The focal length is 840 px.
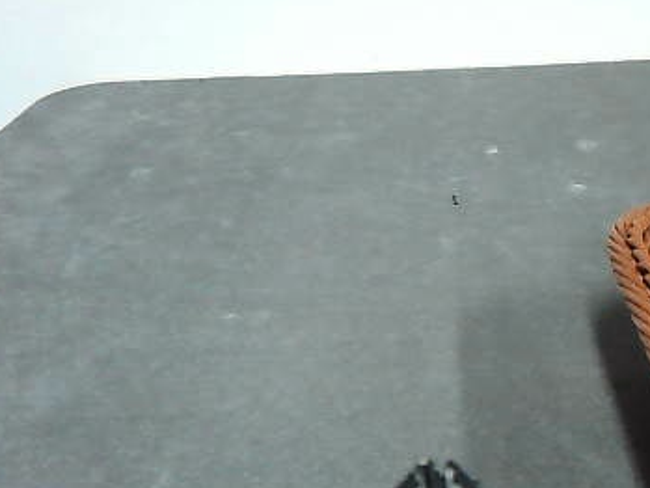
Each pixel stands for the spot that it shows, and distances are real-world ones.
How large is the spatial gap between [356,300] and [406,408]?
3.56 inches

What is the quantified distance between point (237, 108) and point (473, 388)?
0.41m

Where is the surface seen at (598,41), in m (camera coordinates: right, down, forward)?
(0.240, -0.178, 0.739)

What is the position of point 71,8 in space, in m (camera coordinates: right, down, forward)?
(-0.207, -0.194, 0.762)

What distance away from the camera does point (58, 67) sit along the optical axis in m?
0.79

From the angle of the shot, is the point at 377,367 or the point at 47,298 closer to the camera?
the point at 377,367

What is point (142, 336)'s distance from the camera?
0.41 metres

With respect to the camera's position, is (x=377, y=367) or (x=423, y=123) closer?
(x=377, y=367)

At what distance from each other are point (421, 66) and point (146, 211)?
1.075 feet

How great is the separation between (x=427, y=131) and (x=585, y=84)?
162 mm

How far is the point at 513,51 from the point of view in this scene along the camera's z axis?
749 mm

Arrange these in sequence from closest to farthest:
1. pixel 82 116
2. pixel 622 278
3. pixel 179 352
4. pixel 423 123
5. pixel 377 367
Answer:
pixel 622 278
pixel 377 367
pixel 179 352
pixel 423 123
pixel 82 116

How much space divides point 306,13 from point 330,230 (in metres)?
0.32

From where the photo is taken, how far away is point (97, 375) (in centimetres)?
38.2

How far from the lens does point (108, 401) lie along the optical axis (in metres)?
0.36

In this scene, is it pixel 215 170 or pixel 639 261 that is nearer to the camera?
pixel 639 261

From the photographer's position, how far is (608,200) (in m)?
0.49

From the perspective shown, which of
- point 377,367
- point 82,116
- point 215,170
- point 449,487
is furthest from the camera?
point 82,116

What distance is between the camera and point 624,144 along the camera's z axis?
57.1 centimetres

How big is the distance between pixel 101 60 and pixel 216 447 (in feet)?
1.74

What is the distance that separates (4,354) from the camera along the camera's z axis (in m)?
0.40

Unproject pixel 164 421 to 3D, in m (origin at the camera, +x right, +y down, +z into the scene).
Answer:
(-0.064, 0.072, 0.348)

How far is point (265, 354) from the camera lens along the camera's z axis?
1.255 feet
